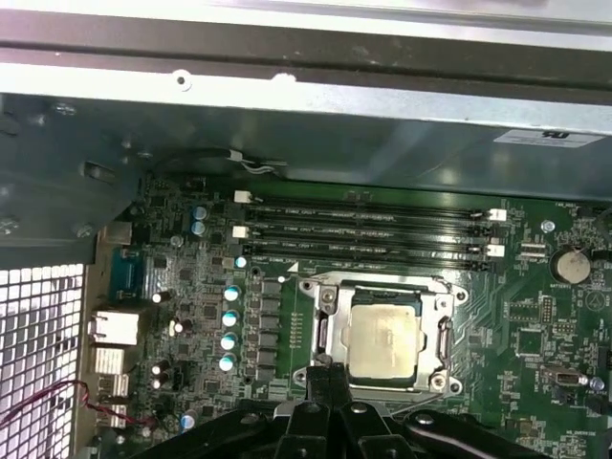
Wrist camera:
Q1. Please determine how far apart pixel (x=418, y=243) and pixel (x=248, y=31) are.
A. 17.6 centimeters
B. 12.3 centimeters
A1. A

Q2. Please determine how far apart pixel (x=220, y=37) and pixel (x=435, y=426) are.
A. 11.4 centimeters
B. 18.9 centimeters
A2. A

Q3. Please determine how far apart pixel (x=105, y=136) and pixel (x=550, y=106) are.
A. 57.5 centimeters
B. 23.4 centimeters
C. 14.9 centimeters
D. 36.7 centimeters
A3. C

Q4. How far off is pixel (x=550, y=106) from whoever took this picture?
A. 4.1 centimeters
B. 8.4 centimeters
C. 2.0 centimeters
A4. B

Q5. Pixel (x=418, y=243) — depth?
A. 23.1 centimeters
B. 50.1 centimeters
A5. A

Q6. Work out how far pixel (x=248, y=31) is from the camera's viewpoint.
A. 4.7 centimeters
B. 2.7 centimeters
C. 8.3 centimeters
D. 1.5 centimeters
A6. C

